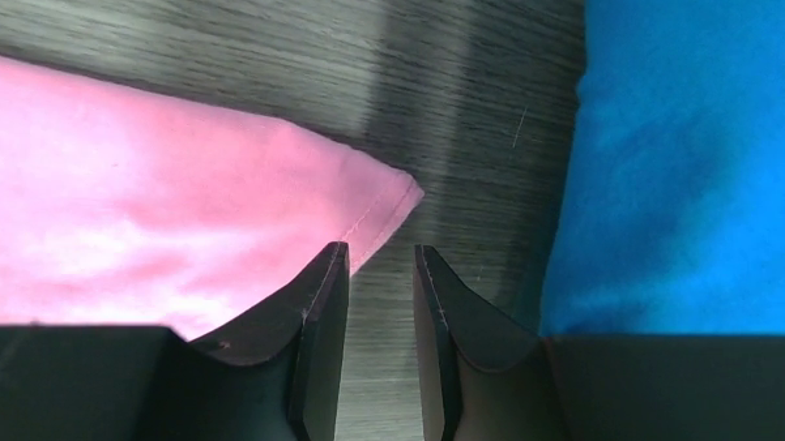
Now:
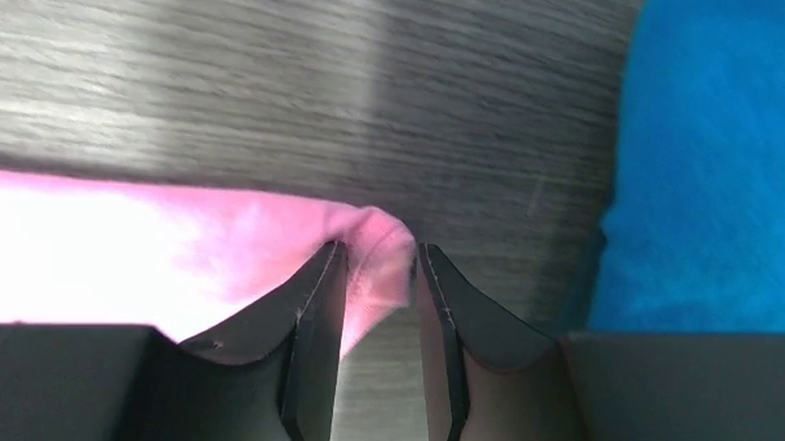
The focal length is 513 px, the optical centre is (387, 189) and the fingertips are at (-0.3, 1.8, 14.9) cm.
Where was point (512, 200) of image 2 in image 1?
[499, 130]
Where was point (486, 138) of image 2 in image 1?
[479, 74]
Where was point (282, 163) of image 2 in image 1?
[312, 82]
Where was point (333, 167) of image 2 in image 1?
[353, 89]
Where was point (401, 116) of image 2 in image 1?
[410, 49]
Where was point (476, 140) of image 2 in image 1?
[470, 75]
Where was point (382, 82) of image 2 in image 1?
[394, 18]
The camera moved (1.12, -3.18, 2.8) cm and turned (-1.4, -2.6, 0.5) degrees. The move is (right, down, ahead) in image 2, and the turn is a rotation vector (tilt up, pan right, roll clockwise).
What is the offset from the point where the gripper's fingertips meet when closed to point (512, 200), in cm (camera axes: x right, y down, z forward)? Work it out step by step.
Match in image 1: (499, 130)
Lens distortion: small
Corrected for the turn = (499, 130) rotated by (1.4, 2.6, -0.5) degrees = (523, 115)
Shift in y = 115 - 200 = -85 px
Pixels from centre = 115 - 189 = -74 px
Depth = (focal length · move down - pixels from centre · move ahead) / shift = (513 · (-3.18) - (-74) · 2.8) / (-85) = (-1631.34 - (-207.2)) / (-85) = -1424.14 / (-85) = 16.8 cm
Right of the camera = (x - centre x) · depth / focal length = (512 - 387) · 16.8 / 513 = 4.1 cm
Down from the camera = (y - centre y) · depth / focal length = (200 - 189) · 16.8 / 513 = 0.4 cm
From the fingertips = (right, down, depth) - fingertips = (4.1, 0.4, 16.8) - (-0.3, 1.8, 14.9) = (4.4, -1.4, 1.9) cm
Would closing now pinch that exact spot? no
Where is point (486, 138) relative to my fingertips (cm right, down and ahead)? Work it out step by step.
Match in image 1: (479, 74)
Lens distortion: small
Corrected for the turn = (479, 74) rotated by (1.4, 2.6, -0.5) degrees = (503, 59)
Shift in y = 59 - 138 = -79 px
Pixels from centre = 59 - 189 = -130 px
Depth = (focal length · move down - pixels from centre · move ahead) / shift = (513 · (-3.18) - (-130) · 2.8) / (-79) = (-1631.34 - (-364)) / (-79) = -1267.34 / (-79) = 16.0 cm
Right of the camera = (x - centre x) · depth / focal length = (486 - 387) · 16.0 / 513 = 3.1 cm
Down from the camera = (y - centre y) · depth / focal length = (138 - 189) · 16.0 / 513 = -1.6 cm
From the fingertips = (right, down, depth) - fingertips = (3.1, -1.6, 16.0) - (-0.3, 1.8, 14.9) = (3.4, -3.4, 1.1) cm
Would closing now pinch that exact spot? no
